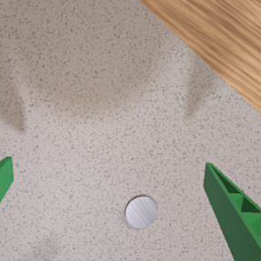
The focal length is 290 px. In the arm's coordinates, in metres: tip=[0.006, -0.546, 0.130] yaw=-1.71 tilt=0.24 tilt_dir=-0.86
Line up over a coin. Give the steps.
Coin: pixel (141, 211)
Where the gripper would land: (100, 148)
Error right in the picture ≈ 0.028 m
Error up in the picture ≈ -0.043 m
Picture right, in the arm's axes = (cos(yaw), sin(yaw)) = (cos(-1.71), sin(-1.71)) = (-0.139, -0.990)
Picture up, in the arm's axes = (-sin(yaw), cos(yaw)) = (0.990, -0.139)
Move = error right × picture right + error up × picture up = 0.028 × (-0.139, -0.990) + (-0.043) × (0.990, -0.139) = (-0.046, -0.022) m
Target = tip + move = (0.006, -0.546) + (-0.046, -0.022) = (-0.040, -0.568) m
Distance to move = √((-0.046)² + (-0.022)²) = 0.051 m
Lined up before the move (within 0.02 m)? 0.051 ≥ 0.02, so no
